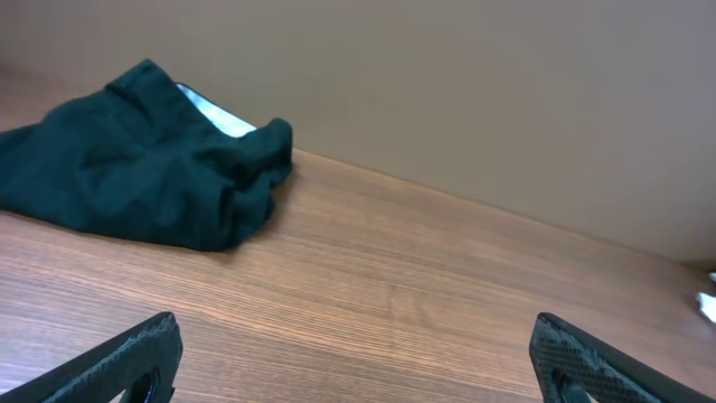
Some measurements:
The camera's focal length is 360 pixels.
> Who is nearer to the camera, point (151,376) or point (267,80)?
[A] point (267,80)
[B] point (151,376)
B
> What is the depth value of point (574,62)?
[A] 27.9 cm
[B] 52.3 cm
B
> Say the depth of point (501,122).
[A] 15.6 cm
[B] 57.9 cm
[C] 30.0 cm
B
> In terms of distance to the camera, which is greater: point (418,34) or point (165,339)?
[A] point (418,34)
[B] point (165,339)
A
> Any idea how far point (151,376) is from point (363,86)?
[A] 52.6 cm
[B] 26.6 cm
A
